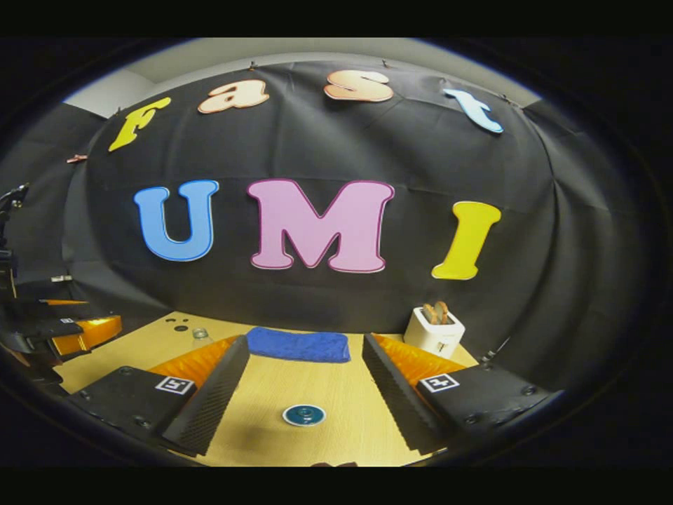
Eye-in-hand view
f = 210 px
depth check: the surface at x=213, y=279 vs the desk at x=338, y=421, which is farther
The surface at x=213, y=279, it's more distant.
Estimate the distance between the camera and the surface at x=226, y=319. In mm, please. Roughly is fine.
Roughly 632 mm from the viewpoint.
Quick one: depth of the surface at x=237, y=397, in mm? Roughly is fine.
357 mm.
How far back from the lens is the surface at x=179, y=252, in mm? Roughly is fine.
Estimated at 531 mm.
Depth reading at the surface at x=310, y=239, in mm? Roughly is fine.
Looks like 546 mm.
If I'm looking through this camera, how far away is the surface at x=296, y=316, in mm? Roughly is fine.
Roughly 632 mm.
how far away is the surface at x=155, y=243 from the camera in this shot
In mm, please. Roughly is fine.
The camera is 516 mm from the surface at x=155, y=243.
